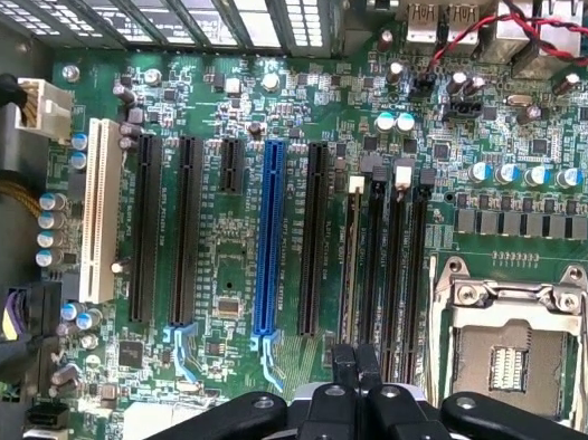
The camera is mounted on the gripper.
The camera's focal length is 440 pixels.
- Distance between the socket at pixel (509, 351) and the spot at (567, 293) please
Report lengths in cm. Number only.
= 3.8
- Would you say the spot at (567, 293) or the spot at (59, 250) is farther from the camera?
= spot at (59, 250)
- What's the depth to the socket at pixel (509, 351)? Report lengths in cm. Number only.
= 19.8
